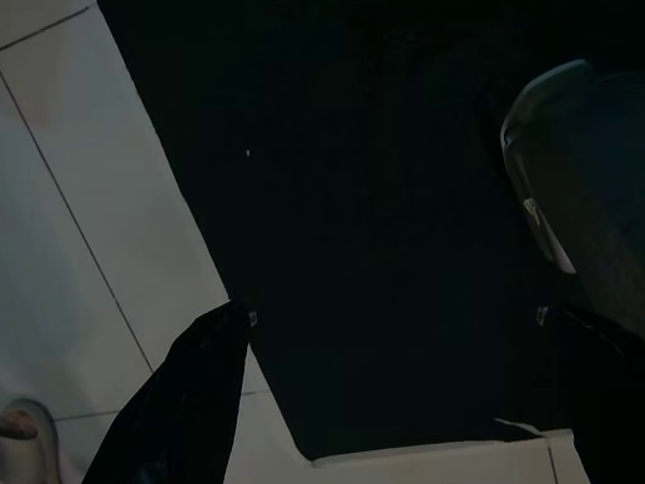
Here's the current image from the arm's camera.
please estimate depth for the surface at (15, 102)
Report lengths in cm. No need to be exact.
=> about 72 centimeters
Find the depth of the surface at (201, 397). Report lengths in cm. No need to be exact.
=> about 8 centimeters
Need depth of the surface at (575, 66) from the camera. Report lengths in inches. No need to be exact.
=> about 8 inches
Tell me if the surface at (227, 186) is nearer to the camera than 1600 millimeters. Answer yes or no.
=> yes
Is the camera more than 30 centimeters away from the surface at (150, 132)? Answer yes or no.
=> yes
